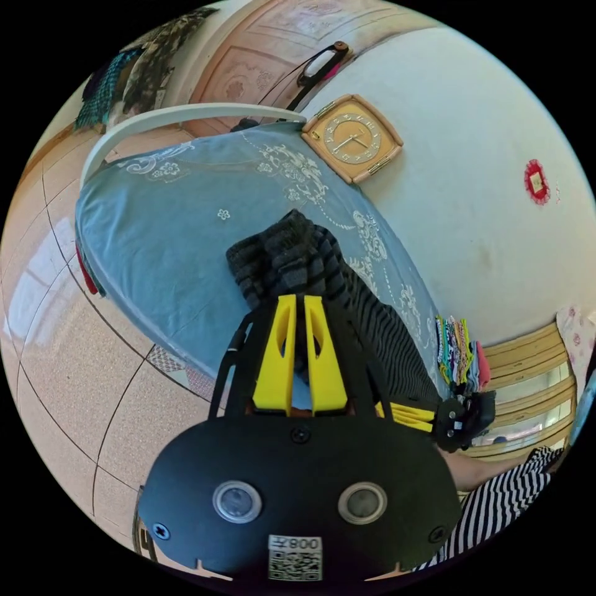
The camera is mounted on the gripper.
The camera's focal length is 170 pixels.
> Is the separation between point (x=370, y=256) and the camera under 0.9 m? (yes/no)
yes
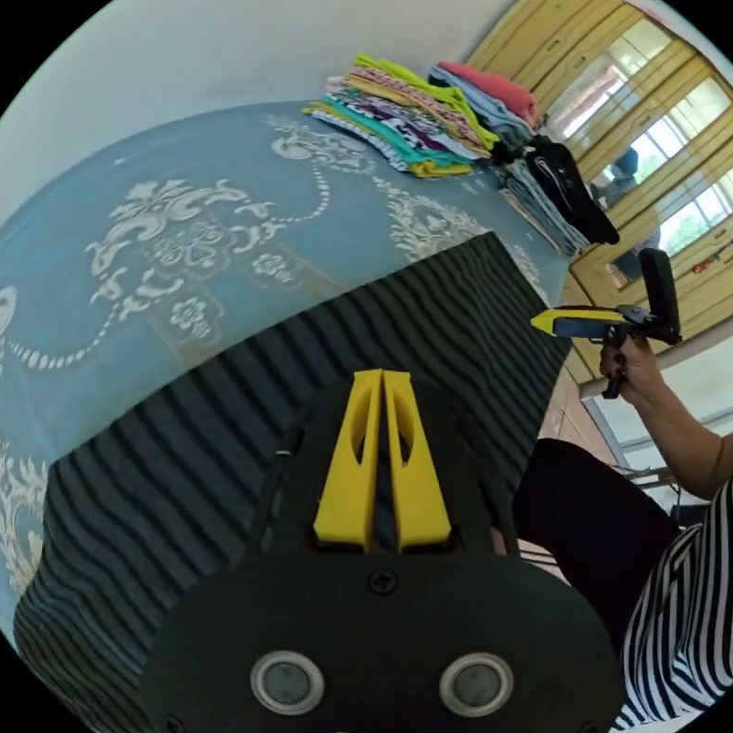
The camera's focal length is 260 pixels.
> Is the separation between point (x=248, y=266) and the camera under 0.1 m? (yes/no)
no
